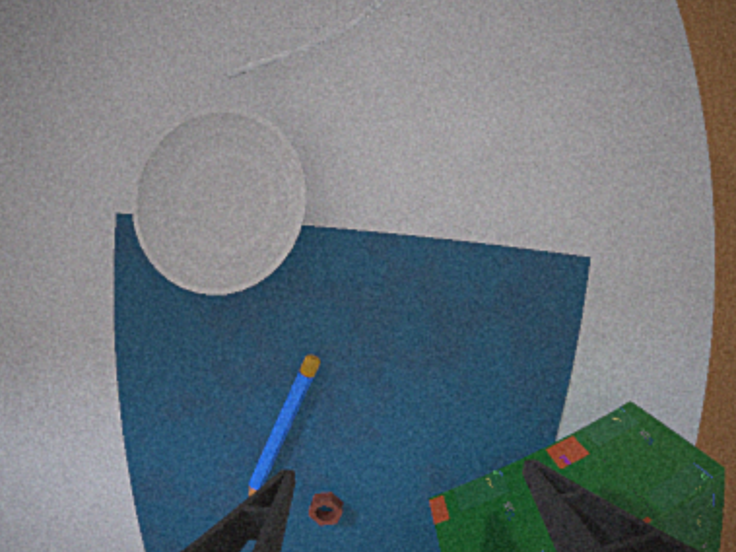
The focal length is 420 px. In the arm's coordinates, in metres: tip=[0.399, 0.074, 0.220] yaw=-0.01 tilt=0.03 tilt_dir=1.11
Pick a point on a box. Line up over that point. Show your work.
Box: at (517, 551)
Spot straight below the gripper: (390, 354)
Gap right in the picture: about 0.059 m
Gap up in the picture: about -0.084 m
Picture right, in the arm's axes = (cos(yaw), sin(yaw)) = (cos(-0.01), sin(-0.01)) = (1.000, -0.010)
Picture up, in the arm's axes = (-sin(yaw), cos(yaw)) = (0.010, 1.000)
Move = gap right * picture right + gap up * picture up = 0.059 * (1.000, -0.010) + (-0.084) * (0.010, 1.000) = (0.058, -0.085) m
Target = tip + move = (0.399, 0.074) + (0.058, -0.085) = (0.457, -0.011) m
Distance to move = sqrt(0.058^2 + (-0.085)^2) = 0.103 m
Lined up already (within 0.02 m)? 0.103 >= 0.02, so no
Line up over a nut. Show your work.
Nut: at (325, 514)
Spot straight below the gripper: (390, 354)
Gap right in the picture: about -0.043 m
Gap up in the picture: about -0.108 m
Picture right, in the arm's axes = (cos(yaw), sin(yaw)) = (cos(-0.01), sin(-0.01)) = (1.000, -0.010)
Picture up, in the arm's axes = (-sin(yaw), cos(yaw)) = (0.010, 1.000)
Move = gap right * picture right + gap up * picture up = -0.043 * (1.000, -0.010) + (-0.108) * (0.010, 1.000) = (-0.044, -0.108) m
Target = tip + move = (0.399, 0.074) + (-0.044, -0.108) = (0.355, -0.034) m
Distance to move = sqrt((-0.044)^2 + (-0.108)^2) = 0.117 m
Lined up already (within 0.02 m)? 0.117 >= 0.02, so no
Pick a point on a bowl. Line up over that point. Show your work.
Bowl: at (218, 201)
Spot straight below the gripper: (390, 354)
Gap right in the picture: about -0.093 m
Gap up in the picture: about 0.087 m
Picture right, in the arm's axes = (cos(yaw), sin(yaw)) = (cos(-0.01), sin(-0.01)) = (1.000, -0.010)
Picture up, in the arm's axes = (-sin(yaw), cos(yaw)) = (0.010, 1.000)
Move = gap right * picture right + gap up * picture up = -0.093 * (1.000, -0.010) + 0.087 * (0.010, 1.000) = (-0.092, 0.088) m
Target = tip + move = (0.399, 0.074) + (-0.092, 0.088) = (0.307, 0.162) m
Distance to move = sqrt((-0.092)^2 + 0.088^2) = 0.127 m
Lined up already (within 0.02 m)? 0.127 >= 0.02, so no
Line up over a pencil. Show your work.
Pencil: at (284, 420)
Spot straight below the gripper: (390, 354)
Gap right in the picture: about -0.062 m
Gap up in the picture: about -0.037 m
Picture right, in the arm's axes = (cos(yaw), sin(yaw)) = (cos(-0.01), sin(-0.01)) = (1.000, -0.010)
Picture up, in the arm's axes = (-sin(yaw), cos(yaw)) = (0.010, 1.000)
Move = gap right * picture right + gap up * picture up = -0.062 * (1.000, -0.010) + (-0.037) * (0.010, 1.000) = (-0.062, -0.036) m
Target = tip + move = (0.399, 0.074) + (-0.062, -0.036) = (0.337, 0.038) m
Distance to move = sqrt((-0.062)^2 + (-0.036)^2) = 0.072 m
Lined up already (within 0.02 m)? 0.072 >= 0.02, so no
